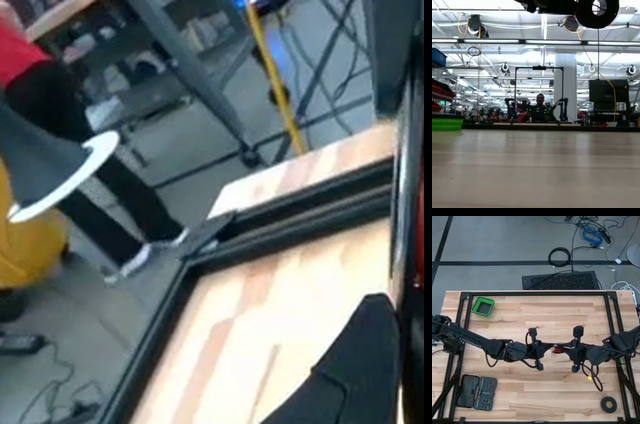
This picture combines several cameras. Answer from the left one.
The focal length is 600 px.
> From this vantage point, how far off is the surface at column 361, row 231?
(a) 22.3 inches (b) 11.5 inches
a
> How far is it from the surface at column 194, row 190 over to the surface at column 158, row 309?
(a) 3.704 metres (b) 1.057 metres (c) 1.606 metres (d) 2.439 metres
d
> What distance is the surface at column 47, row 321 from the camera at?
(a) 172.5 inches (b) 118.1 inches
b
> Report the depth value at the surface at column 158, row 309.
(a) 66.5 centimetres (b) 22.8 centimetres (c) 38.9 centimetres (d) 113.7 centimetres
a
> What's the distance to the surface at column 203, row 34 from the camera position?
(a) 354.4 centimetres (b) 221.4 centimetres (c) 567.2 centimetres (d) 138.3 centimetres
a
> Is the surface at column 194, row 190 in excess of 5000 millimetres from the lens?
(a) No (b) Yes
a
